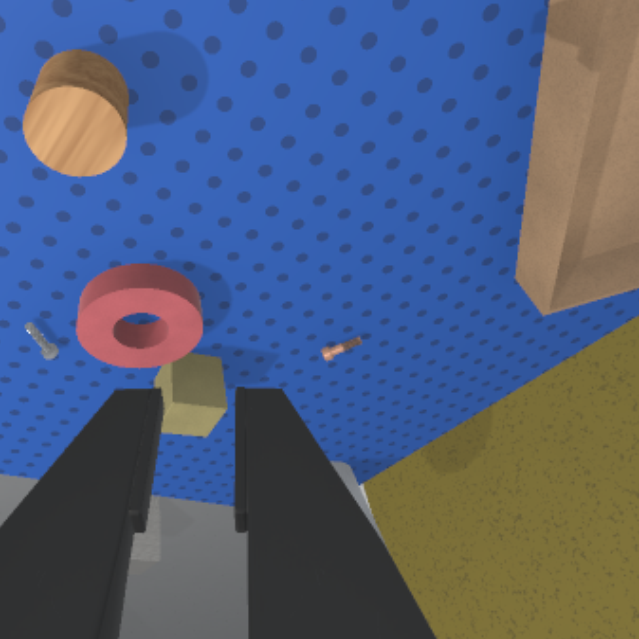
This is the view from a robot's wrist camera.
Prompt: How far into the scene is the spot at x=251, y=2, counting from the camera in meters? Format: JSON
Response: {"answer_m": 0.181}

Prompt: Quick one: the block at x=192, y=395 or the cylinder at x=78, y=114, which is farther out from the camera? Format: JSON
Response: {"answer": "block"}

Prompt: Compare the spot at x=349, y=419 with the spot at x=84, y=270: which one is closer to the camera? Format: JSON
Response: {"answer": "spot at x=84, y=270"}

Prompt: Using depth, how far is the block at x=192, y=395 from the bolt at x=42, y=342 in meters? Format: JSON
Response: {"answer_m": 0.097}

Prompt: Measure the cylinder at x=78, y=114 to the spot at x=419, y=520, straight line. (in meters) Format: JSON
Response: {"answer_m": 0.625}

